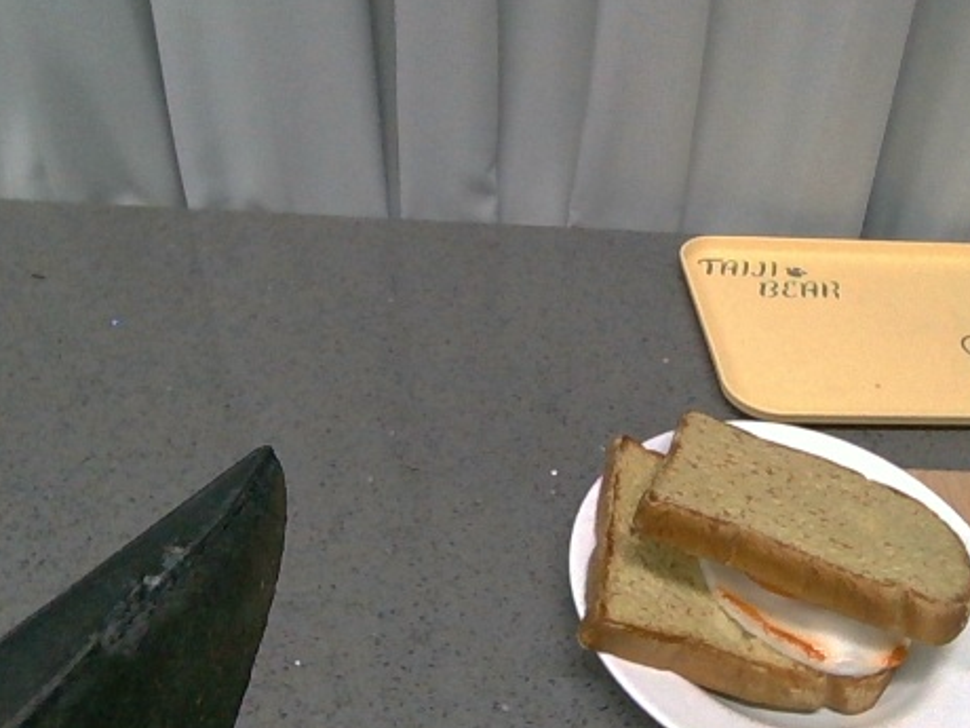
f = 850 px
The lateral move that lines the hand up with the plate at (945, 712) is 0.15 m to the right.
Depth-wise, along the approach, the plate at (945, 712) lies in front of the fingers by 0.14 m.
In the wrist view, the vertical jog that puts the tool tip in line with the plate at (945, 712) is 0.24 m down.
